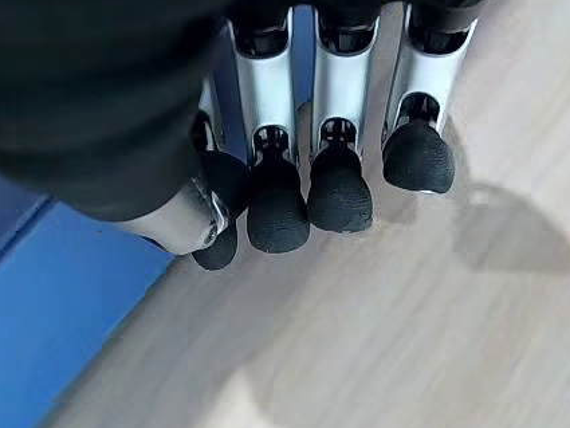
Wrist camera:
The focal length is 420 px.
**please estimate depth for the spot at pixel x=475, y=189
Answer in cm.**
15.9 cm from the camera.

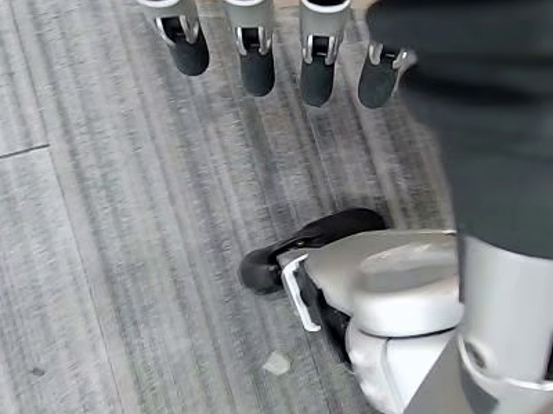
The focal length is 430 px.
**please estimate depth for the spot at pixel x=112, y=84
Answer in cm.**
53.3 cm from the camera.

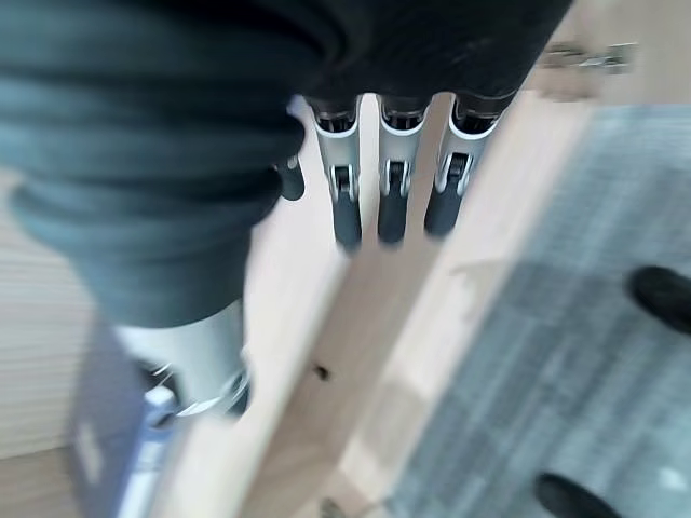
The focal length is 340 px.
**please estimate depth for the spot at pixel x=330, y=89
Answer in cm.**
7.4 cm from the camera.

